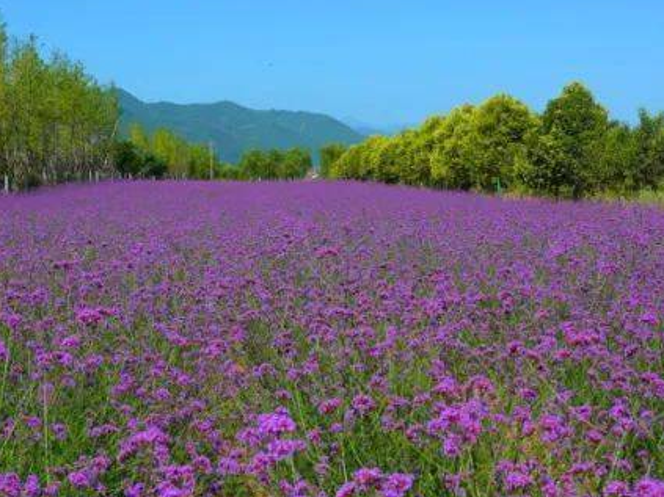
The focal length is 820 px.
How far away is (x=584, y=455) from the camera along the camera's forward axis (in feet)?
12.5

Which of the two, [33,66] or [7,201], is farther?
[33,66]

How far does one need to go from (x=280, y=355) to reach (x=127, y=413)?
1.41 meters

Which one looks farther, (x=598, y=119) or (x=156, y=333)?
(x=598, y=119)

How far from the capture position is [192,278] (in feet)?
25.6

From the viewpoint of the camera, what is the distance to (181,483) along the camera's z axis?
312cm

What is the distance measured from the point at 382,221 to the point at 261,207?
293 inches

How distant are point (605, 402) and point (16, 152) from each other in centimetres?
4338

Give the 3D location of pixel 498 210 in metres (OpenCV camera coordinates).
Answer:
(3.67, -0.85, 18.61)

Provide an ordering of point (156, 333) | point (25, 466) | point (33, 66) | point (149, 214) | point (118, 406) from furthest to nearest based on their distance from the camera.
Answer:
point (33, 66) > point (149, 214) > point (156, 333) > point (118, 406) > point (25, 466)

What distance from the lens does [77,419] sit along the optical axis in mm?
4184

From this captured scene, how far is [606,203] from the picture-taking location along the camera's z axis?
77.7 feet

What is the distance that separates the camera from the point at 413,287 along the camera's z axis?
699 centimetres

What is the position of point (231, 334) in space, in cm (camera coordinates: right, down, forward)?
(-68, 57, 544)

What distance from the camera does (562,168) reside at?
30.9 m

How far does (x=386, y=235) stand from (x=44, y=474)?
29.0 feet

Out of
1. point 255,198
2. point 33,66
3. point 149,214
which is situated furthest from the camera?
point 33,66

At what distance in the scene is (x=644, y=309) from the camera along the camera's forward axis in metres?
5.63

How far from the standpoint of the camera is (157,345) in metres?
5.39

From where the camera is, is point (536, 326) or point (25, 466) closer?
point (25, 466)

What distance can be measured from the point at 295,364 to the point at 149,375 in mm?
914

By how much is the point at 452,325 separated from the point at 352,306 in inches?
32.7

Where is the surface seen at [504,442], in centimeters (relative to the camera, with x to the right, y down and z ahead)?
(76, 87, 375)
